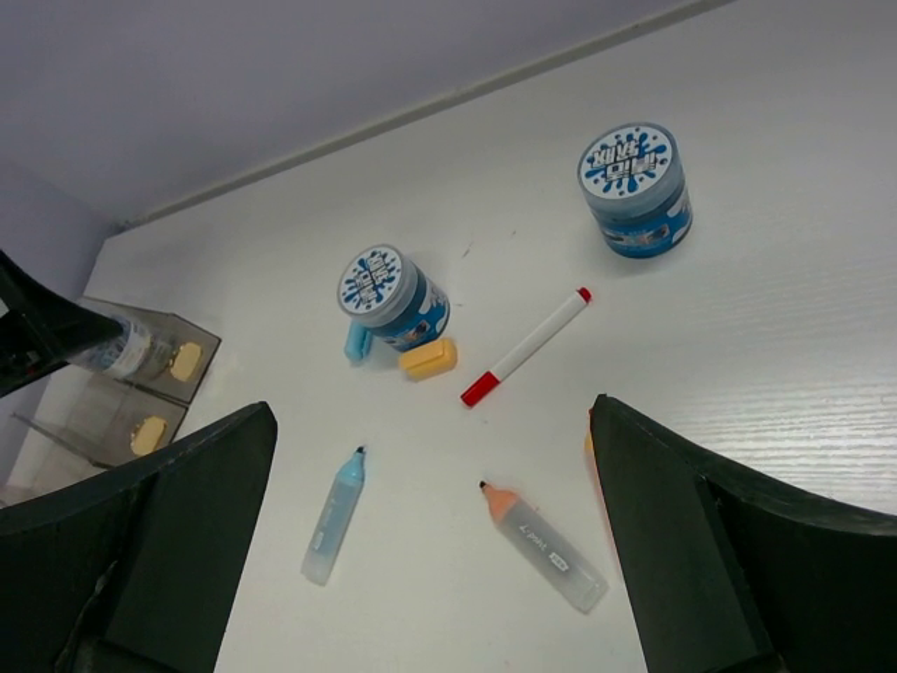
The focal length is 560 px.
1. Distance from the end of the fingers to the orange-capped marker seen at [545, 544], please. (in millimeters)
230
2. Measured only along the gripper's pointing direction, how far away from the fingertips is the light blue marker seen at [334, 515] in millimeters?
87
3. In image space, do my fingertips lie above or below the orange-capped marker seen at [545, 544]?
above
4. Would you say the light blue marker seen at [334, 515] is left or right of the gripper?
left
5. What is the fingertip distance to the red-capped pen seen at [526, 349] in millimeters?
266
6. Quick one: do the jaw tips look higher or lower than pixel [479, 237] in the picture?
lower
